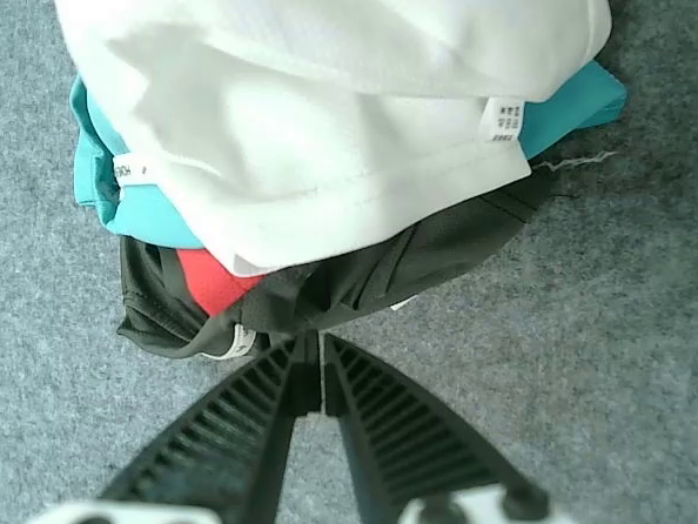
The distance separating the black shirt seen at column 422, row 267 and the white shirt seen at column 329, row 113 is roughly 4.0 inches.
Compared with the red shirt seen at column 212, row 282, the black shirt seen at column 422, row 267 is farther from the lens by 2.9 inches.
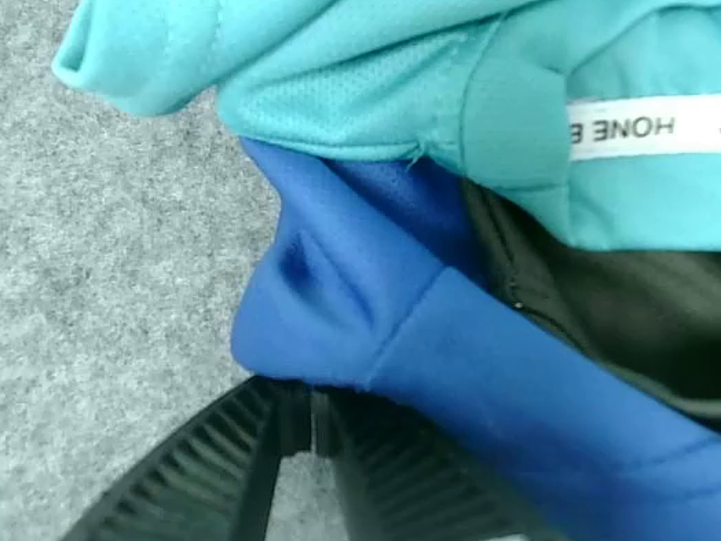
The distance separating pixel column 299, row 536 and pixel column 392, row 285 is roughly 2.7 inches.
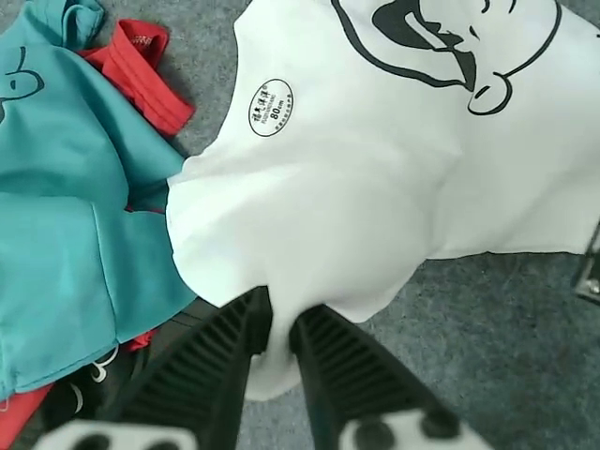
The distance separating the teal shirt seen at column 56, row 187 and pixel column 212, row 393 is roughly 7.6 inches.
